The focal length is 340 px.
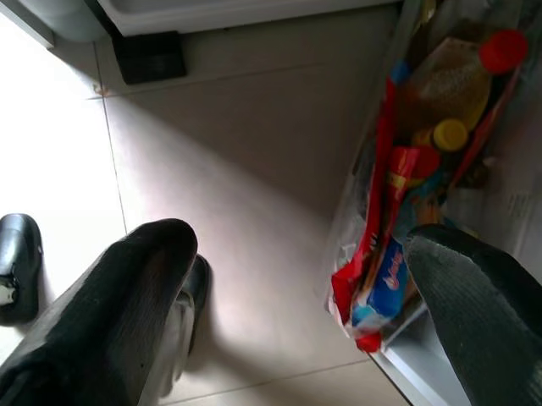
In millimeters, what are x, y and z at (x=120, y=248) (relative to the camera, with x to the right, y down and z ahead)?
(-32, 10, 73)

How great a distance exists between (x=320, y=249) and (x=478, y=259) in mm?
583

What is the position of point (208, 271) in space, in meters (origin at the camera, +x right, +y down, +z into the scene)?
(-0.117, 0.132, 0.632)

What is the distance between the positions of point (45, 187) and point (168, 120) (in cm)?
25.4

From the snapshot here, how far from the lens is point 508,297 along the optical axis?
6.3 cm

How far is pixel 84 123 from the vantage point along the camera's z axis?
0.626 m

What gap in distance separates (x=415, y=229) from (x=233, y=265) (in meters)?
0.560

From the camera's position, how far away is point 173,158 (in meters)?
0.634

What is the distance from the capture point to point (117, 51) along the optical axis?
590 millimetres

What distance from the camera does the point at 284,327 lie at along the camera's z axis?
25.25 inches

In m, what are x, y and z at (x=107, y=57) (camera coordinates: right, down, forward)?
(-0.304, -0.265, 0.629)

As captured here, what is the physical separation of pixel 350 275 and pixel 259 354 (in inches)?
14.39

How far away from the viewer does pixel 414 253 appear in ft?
0.319

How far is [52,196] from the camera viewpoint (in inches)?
24.34

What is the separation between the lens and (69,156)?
24.53 inches

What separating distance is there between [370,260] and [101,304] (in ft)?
1.049

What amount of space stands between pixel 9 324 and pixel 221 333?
1.179 ft

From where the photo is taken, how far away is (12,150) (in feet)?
2.028
